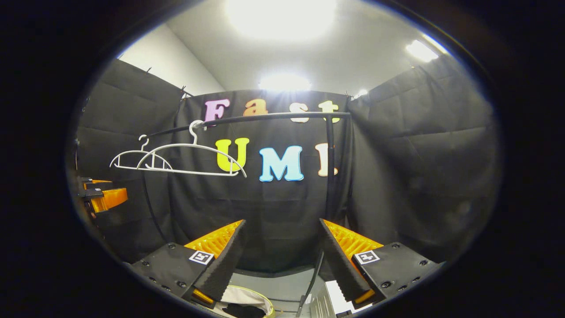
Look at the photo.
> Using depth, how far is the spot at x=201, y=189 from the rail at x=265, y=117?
Roughly 39.9 inches.
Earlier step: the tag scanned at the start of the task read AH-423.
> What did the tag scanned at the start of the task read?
AH-423
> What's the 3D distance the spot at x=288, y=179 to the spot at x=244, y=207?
Roughly 16.9 inches.
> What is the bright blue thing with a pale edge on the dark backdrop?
A letter M
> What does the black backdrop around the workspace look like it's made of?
Fabric
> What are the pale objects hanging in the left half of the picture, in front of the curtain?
They are clothes hangers.
